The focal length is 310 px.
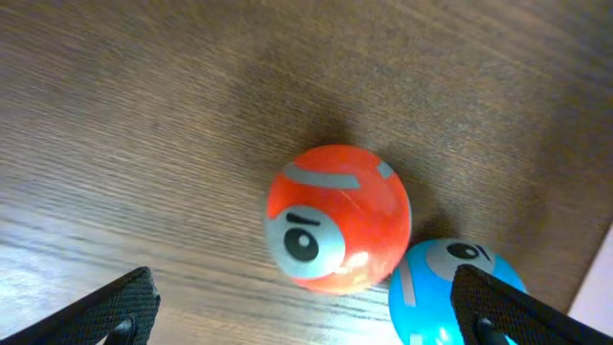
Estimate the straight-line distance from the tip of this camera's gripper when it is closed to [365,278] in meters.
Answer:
0.027

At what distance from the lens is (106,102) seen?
141 millimetres

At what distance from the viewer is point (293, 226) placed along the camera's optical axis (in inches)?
4.19

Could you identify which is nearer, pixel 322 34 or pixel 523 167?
pixel 322 34

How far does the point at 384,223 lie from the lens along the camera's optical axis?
108 millimetres

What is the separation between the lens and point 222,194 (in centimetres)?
15.4

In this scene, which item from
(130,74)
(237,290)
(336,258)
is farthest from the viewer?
(237,290)

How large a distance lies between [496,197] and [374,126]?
3.18 inches

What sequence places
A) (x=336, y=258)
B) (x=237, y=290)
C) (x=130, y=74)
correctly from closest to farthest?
1. (x=336, y=258)
2. (x=130, y=74)
3. (x=237, y=290)

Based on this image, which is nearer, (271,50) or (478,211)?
(271,50)

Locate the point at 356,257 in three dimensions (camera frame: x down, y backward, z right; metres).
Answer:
(0.028, -0.105, 0.016)

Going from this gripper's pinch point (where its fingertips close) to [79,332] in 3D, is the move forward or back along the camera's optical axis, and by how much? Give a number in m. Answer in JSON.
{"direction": "back", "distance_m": 0.031}

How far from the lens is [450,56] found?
0.506ft

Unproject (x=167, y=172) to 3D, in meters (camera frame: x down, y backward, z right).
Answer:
(0.000, -0.150, -0.068)

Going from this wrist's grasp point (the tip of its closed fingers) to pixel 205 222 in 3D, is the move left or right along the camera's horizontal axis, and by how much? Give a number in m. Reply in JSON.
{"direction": "left", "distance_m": 0.050}

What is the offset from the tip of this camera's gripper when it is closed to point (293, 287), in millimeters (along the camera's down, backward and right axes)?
(28, -72, -7)

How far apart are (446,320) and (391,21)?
13.4 centimetres

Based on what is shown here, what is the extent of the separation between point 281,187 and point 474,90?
0.378ft

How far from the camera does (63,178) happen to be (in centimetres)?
14.5

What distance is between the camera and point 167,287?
160 mm

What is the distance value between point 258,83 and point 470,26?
109 millimetres

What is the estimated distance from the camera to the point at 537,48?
0.158 metres

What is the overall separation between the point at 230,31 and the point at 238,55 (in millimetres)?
11

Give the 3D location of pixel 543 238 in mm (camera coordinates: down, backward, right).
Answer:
(38, -178, 137)

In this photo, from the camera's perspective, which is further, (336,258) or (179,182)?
(179,182)

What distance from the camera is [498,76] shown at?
0.159 meters

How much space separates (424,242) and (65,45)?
186mm
